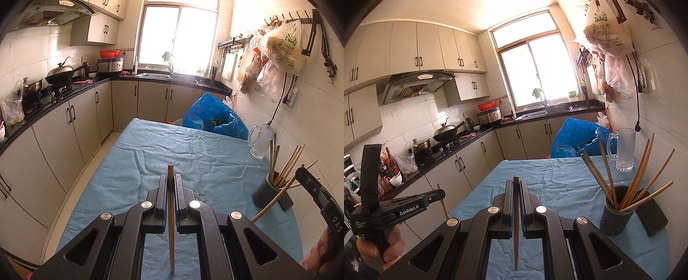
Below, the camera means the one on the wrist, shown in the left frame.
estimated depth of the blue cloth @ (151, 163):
16.3 in.
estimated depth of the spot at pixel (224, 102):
47.2 in.
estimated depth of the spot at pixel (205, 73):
69.9 in.
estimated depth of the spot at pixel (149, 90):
56.1 in.
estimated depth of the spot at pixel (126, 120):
66.2 in.
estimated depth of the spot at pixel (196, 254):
8.1 in.
